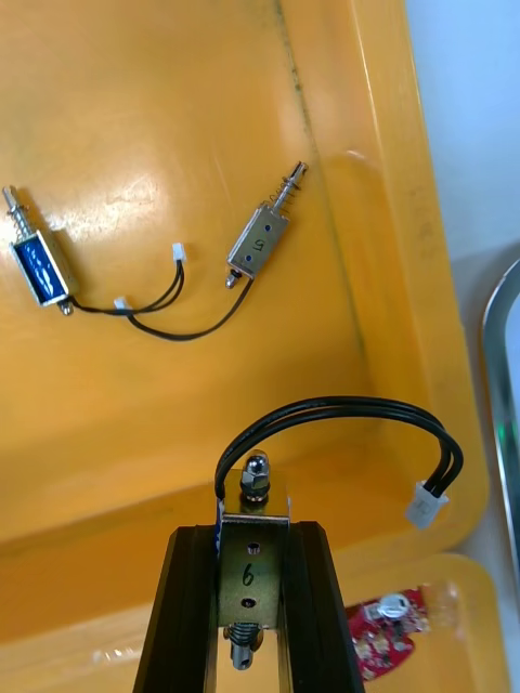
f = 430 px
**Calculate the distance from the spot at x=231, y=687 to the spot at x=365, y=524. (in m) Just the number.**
0.194

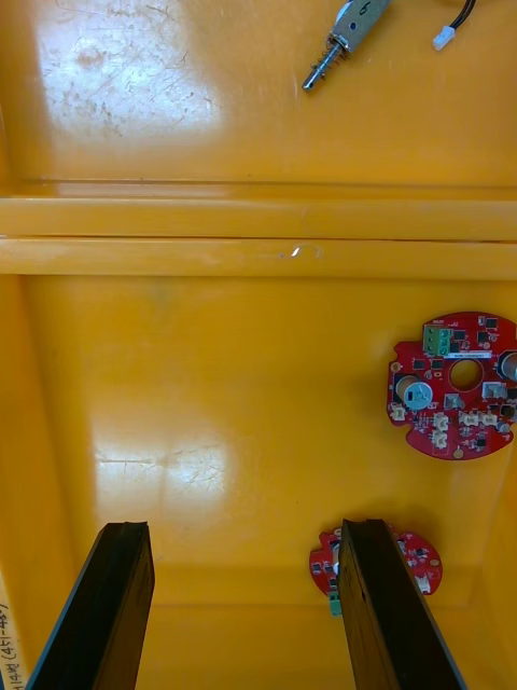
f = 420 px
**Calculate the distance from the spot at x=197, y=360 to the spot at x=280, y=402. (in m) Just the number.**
0.058

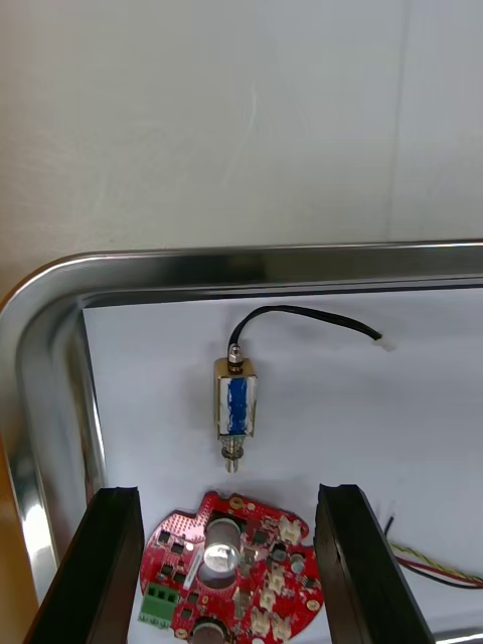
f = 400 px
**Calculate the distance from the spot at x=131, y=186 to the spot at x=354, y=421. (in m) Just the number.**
0.139

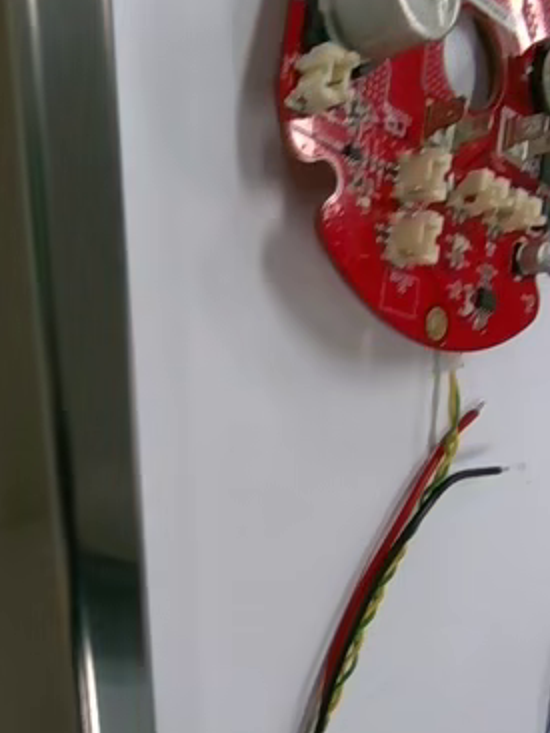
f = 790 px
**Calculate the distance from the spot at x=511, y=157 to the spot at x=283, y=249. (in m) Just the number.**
0.060

